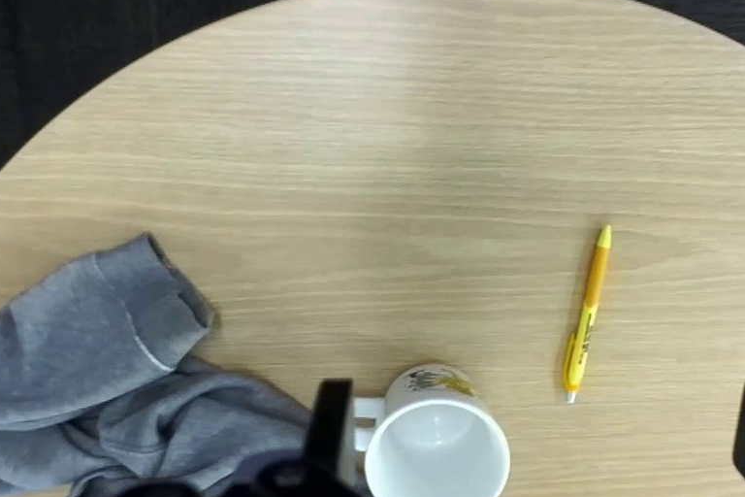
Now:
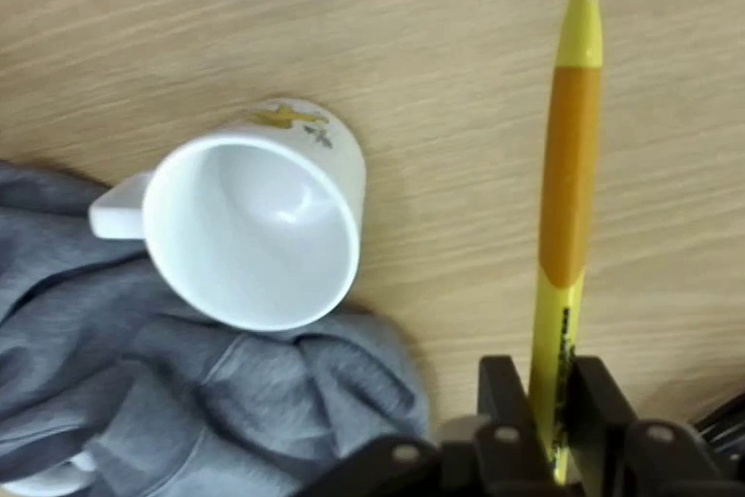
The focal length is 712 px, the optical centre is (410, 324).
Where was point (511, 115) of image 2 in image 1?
[581, 401]
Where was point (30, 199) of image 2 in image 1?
[243, 400]
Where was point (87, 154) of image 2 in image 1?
[284, 373]
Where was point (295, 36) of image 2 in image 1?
[461, 329]
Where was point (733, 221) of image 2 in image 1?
[702, 489]
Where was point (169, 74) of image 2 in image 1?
[368, 334]
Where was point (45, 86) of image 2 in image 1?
[275, 325]
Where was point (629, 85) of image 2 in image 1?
[655, 397]
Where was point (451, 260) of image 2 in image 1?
[517, 487]
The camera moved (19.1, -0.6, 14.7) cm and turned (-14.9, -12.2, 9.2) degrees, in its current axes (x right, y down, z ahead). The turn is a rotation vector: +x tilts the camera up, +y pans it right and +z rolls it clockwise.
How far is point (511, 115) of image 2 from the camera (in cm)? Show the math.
Same point in image 1: (581, 401)
Lens distortion: small
Without the rotation = (581, 401) rotated by (14.9, 12.2, -9.2) degrees = (752, 169)
Parallax in x = 752 - 511 = 241 px
Pixels from centre = 752 - 410 = 342 px
Depth = (focal length × move right - pixels from centre × move ahead) / parallax = (712 × 19.1 - 342 × 14.7) / 241 = (13599.2 - 5027.4) / 241 = 8571.8 / 241 = 35.6 cm
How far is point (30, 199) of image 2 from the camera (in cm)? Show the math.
Same point in image 1: (243, 400)
Lens distortion: small
Without the rotation = (243, 400) rotated by (14.9, 12.2, -9.2) degrees = (397, 227)
Parallax in x = 397 - 30 = 367 px
Pixels from centre = 397 - 410 = -13 px
Depth = (focal length × move right - pixels from centre × move ahead) / parallax = (712 × 19.1 - (-13) × 14.7) / 367 = (13599.2 - (-191.1)) / 367 = 13790.3 / 367 = 37.6 cm
